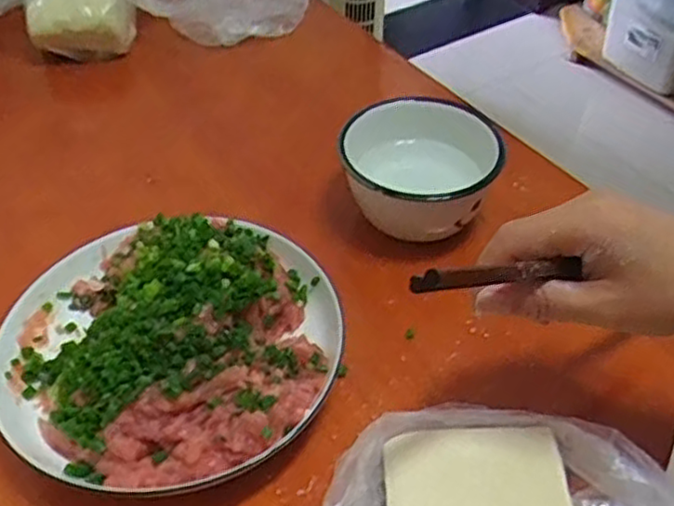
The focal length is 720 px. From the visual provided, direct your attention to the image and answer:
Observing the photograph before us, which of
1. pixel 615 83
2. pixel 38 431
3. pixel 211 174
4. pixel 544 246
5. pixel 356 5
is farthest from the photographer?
pixel 615 83

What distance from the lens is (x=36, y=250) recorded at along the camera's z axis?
53.2 centimetres

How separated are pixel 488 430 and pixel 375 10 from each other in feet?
5.397

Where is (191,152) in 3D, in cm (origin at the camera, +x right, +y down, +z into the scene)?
(-12.3, -8.6, 61.8)

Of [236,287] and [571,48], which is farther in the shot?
[571,48]

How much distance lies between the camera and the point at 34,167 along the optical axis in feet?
1.976

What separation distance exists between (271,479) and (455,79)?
2407mm

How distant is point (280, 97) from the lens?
66.9cm

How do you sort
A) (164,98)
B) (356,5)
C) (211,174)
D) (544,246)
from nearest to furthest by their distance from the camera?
(544,246)
(211,174)
(164,98)
(356,5)

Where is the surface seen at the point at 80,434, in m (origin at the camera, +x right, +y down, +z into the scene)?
(-0.131, 0.093, 0.375)

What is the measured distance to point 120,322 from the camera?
1.342 ft

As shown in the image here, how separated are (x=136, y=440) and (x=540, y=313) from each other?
209 mm

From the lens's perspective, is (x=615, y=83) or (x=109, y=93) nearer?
(x=109, y=93)

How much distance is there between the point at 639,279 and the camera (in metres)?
0.304

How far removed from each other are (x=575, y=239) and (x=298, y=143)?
13.13 inches

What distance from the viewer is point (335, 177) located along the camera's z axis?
549 mm

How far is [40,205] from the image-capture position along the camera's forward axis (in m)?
0.570

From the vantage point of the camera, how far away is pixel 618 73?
250.1cm

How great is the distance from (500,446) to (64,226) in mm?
362

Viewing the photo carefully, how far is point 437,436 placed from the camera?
0.385 metres

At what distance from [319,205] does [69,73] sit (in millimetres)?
345

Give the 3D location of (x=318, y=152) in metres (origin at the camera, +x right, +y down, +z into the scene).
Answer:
(-0.015, -0.082, 0.587)

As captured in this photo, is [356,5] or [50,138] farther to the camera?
[356,5]
